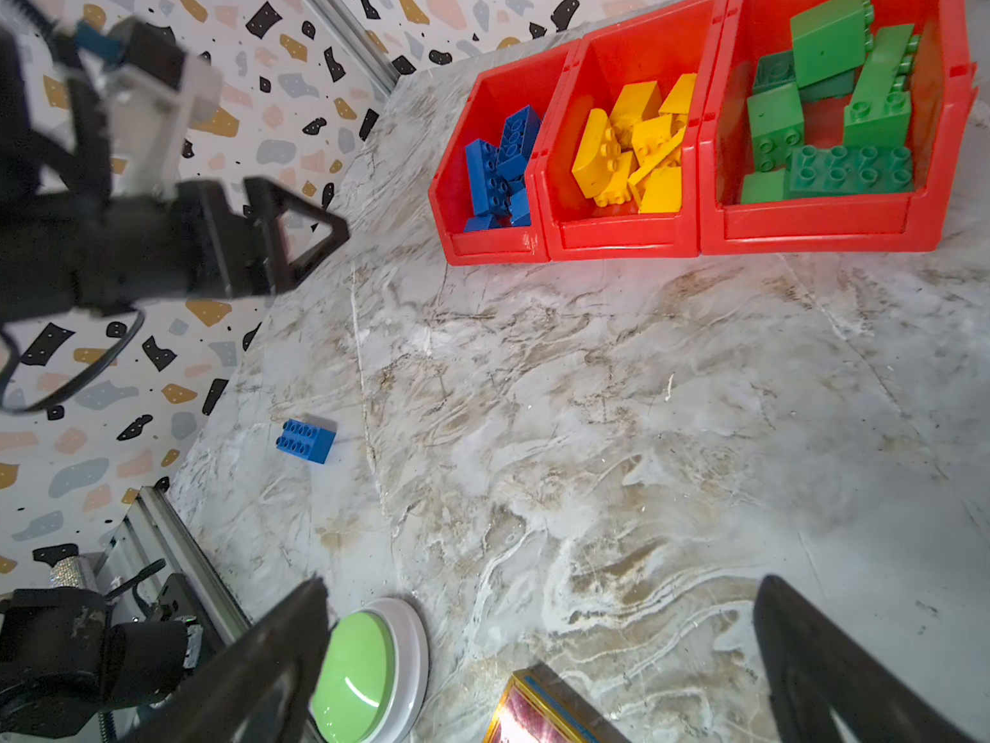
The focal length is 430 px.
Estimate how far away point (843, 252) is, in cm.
27.1
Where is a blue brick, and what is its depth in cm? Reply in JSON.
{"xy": [488, 188], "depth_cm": 40.9}
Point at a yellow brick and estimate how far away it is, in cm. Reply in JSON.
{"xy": [595, 164], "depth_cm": 34.9}
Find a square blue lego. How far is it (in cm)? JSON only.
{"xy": [304, 440], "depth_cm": 44.1}
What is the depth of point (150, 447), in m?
0.63
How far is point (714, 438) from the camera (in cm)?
26.6
